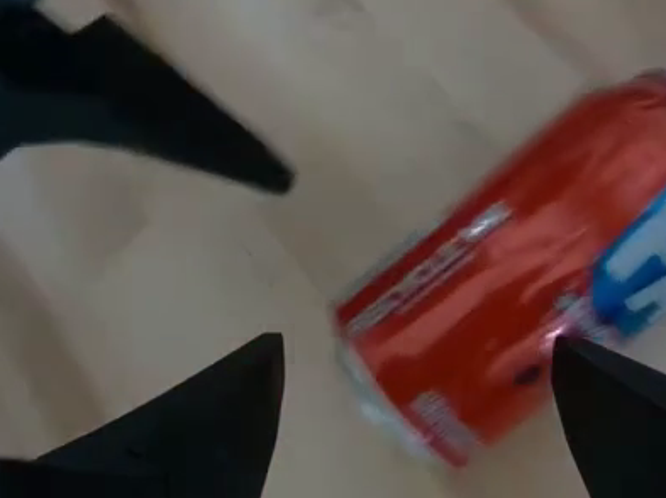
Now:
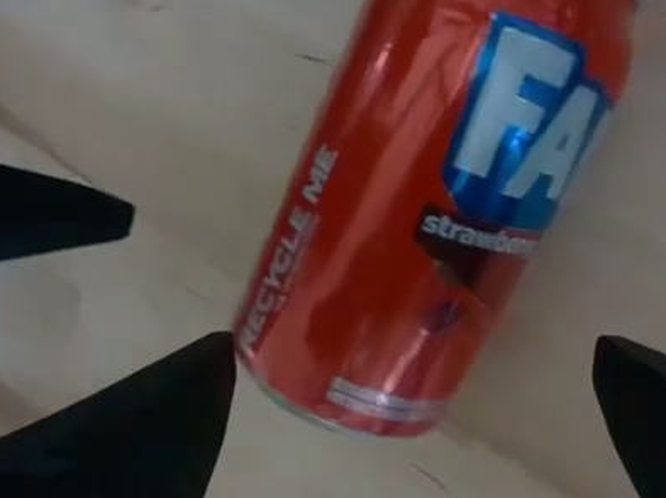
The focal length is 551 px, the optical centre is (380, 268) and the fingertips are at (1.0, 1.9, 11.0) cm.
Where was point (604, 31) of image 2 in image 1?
out of view
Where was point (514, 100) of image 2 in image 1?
out of view
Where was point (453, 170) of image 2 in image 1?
[601, 269]
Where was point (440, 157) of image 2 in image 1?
[591, 256]
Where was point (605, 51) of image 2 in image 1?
out of view
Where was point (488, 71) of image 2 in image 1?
[656, 211]
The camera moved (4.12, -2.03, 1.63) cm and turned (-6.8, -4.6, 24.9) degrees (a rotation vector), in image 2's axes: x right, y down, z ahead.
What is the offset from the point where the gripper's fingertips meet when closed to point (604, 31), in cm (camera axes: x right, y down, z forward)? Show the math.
Same point in image 1: out of view, so can't triangulate
Estimated depth ≈ 11.6 cm
Right of the camera = (x - centre x) * depth / focal length = (604 - 380) * 11.6 / 551 = 4.7 cm
Down from the camera = (y - centre y) * depth / focal length = (31 - 268) * 11.6 / 551 = -5.0 cm
Offset = (right, down, depth) - fingertips = (4.7, -5.0, 11.6) - (1.0, 1.9, 11.0) = (3.7, -6.9, 0.6) cm
Between the fingers? no
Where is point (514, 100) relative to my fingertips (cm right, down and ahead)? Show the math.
Same point in image 1: out of view, so can't triangulate
Estimated depth ≈ 11.4 cm
Right of the camera = (x - centre x) * depth / focal length = (514 - 380) * 11.4 / 551 = 2.8 cm
Down from the camera = (y - centre y) * depth / focal length = (100 - 268) * 11.4 / 551 = -3.5 cm
Offset = (right, down, depth) - fingertips = (2.8, -3.5, 11.4) - (1.0, 1.9, 11.0) = (1.8, -5.4, 0.4) cm
Between the fingers? no
